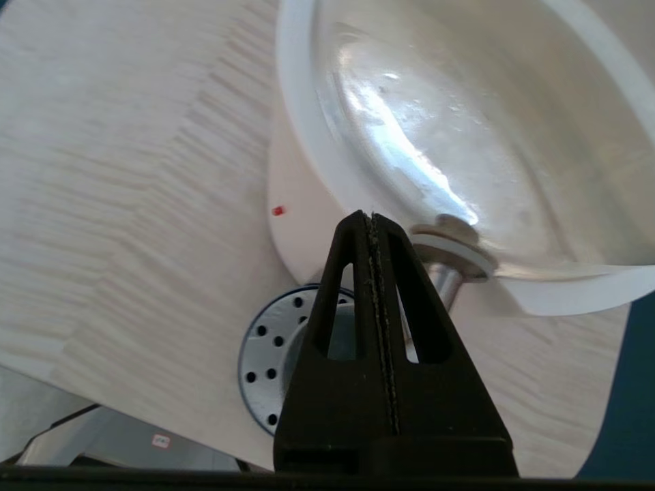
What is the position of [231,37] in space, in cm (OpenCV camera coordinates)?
(-9.3, -20.2, 42.2)

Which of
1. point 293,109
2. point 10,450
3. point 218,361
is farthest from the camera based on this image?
point 10,450

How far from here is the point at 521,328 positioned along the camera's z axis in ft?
1.330

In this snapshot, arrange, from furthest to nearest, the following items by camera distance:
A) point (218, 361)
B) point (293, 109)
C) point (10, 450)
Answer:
point (10, 450) > point (218, 361) > point (293, 109)

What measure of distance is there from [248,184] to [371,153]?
0.843ft

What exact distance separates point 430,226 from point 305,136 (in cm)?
5.3

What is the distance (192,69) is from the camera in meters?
0.409

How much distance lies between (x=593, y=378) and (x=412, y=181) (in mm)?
367

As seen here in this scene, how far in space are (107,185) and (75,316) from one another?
0.114 metres

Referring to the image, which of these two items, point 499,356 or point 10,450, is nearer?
point 499,356

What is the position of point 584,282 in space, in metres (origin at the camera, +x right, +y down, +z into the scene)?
(0.098, 0.014, 0.165)

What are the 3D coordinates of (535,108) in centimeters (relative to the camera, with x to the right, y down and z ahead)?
(7.2, -4.8, 15.1)

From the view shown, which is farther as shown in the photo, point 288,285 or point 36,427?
point 36,427

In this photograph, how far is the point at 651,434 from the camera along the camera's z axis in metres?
0.718

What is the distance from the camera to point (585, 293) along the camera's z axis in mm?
165

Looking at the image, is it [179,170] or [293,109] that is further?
[179,170]

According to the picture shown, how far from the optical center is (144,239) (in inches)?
14.66

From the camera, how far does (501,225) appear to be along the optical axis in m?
0.154

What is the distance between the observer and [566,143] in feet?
0.492

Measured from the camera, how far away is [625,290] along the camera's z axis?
16.7cm

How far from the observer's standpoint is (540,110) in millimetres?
150

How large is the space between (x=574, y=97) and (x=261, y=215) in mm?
284

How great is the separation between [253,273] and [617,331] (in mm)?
352
